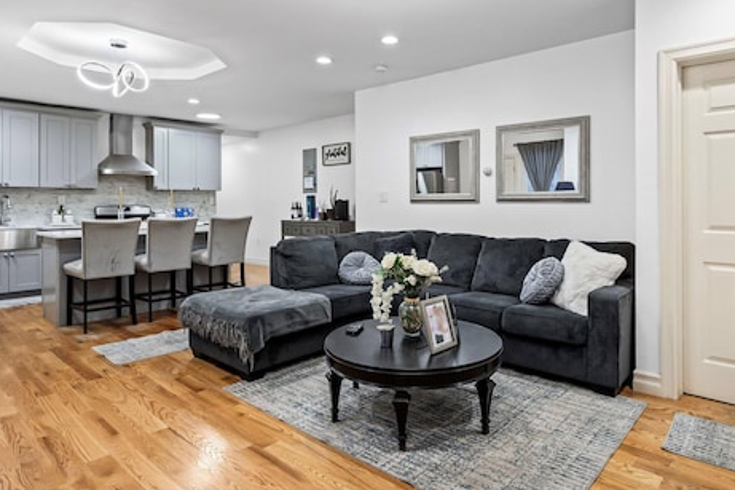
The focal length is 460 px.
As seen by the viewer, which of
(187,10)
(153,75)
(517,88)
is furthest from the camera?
(153,75)

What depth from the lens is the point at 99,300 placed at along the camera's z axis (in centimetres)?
494

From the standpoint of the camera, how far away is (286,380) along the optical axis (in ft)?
10.7

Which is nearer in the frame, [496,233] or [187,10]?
[187,10]

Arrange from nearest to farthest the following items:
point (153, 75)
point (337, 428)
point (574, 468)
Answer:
point (574, 468) → point (337, 428) → point (153, 75)

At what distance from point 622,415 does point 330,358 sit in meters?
1.68

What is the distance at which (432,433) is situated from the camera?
2.46m

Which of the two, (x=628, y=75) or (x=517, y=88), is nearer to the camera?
(x=628, y=75)

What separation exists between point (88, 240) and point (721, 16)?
200 inches

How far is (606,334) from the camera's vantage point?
2762 mm

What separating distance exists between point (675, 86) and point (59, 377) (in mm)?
4519

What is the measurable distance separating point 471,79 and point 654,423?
331cm

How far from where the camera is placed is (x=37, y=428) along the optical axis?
8.91 ft

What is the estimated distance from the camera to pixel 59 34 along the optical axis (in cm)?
416

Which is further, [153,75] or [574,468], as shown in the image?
[153,75]

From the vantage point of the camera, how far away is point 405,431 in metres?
2.36

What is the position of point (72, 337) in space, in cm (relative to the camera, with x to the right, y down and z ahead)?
(-266, 82, 448)

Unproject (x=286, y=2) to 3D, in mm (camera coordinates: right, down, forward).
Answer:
(-545, -1653, 3072)

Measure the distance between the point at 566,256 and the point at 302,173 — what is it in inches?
209

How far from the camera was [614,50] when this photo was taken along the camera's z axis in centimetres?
347

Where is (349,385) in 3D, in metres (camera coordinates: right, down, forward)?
(-0.10, 0.92, 3.17)

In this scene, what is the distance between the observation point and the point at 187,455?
7.86 ft

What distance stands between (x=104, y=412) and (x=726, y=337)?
372 cm
